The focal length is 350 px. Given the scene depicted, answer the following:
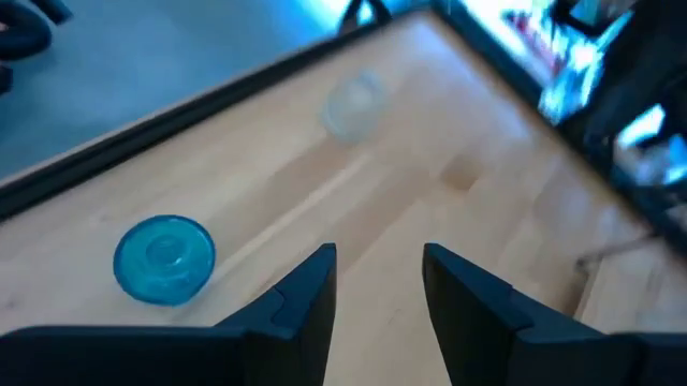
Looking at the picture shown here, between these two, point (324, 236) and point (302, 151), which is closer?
point (324, 236)

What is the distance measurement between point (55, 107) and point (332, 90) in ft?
3.847

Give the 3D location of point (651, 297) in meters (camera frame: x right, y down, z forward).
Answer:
(0.454, 0.150, 0.512)

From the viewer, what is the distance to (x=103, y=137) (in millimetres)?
338

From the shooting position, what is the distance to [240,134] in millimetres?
415

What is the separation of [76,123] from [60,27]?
434mm

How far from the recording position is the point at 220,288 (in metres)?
0.340

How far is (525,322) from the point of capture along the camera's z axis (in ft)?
0.198

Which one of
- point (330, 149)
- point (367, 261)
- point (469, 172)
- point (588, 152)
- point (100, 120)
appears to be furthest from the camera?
point (100, 120)

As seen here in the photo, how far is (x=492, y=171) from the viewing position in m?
0.554

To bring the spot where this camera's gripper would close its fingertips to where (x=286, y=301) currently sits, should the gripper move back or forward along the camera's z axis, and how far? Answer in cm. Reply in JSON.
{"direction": "back", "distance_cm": 4.2}

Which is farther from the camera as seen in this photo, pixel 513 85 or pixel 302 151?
pixel 513 85

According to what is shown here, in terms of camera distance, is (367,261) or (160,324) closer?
(160,324)

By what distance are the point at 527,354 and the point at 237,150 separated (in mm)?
392

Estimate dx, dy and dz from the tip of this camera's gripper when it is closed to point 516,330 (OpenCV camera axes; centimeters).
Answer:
(1.9, 0.3, -5.2)

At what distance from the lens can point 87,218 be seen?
322 mm

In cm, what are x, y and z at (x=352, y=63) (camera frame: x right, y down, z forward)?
(0.9, -20.5, 53.5)

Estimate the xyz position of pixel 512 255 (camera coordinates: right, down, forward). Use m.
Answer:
(0.239, 0.085, 0.497)

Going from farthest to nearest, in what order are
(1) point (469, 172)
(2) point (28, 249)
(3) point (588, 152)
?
(3) point (588, 152) → (1) point (469, 172) → (2) point (28, 249)

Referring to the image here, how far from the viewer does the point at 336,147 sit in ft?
1.509

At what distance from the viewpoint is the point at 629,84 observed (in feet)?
1.800

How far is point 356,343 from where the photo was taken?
0.367m

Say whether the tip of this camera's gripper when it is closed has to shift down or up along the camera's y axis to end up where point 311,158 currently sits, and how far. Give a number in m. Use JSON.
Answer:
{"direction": "up", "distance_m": 0.068}

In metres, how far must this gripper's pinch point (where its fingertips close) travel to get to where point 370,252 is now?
0.311

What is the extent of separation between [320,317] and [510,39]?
0.830 m

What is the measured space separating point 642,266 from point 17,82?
176.7 centimetres

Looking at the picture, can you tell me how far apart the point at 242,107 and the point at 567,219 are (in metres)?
0.538
